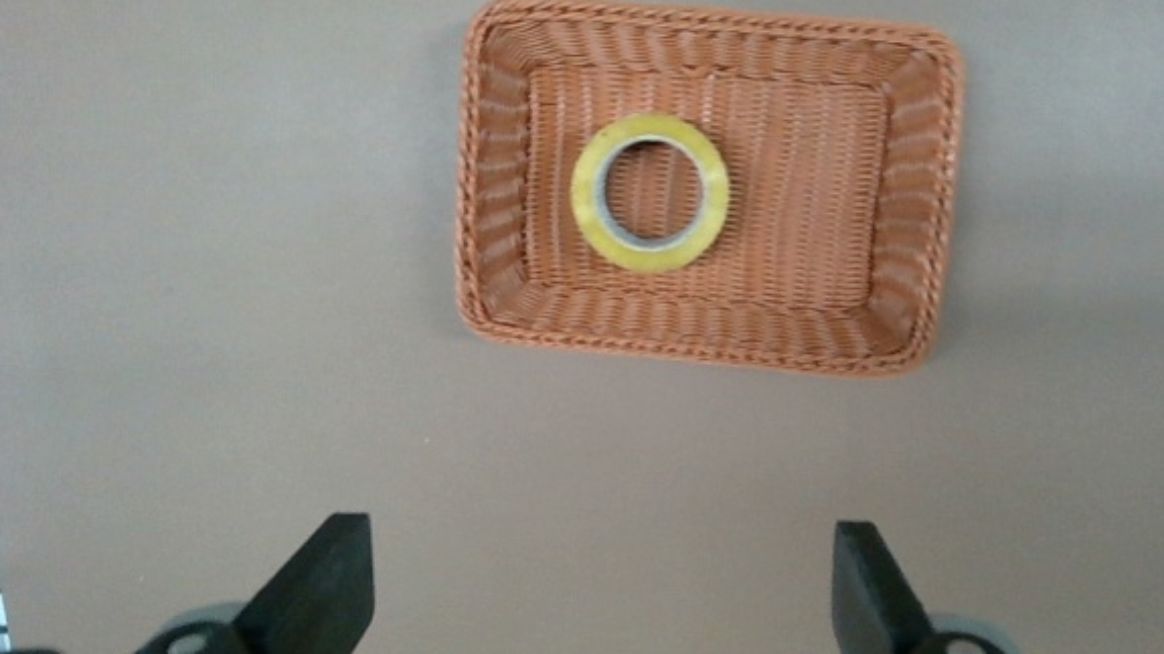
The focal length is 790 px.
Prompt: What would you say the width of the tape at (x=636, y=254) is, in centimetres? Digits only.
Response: 11.4

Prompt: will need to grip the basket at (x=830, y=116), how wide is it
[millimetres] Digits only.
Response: 346

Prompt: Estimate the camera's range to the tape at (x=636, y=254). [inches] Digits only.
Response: 23.0

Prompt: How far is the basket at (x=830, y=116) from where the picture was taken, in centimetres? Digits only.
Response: 59.7

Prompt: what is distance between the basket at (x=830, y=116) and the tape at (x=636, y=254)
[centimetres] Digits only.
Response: 18.2

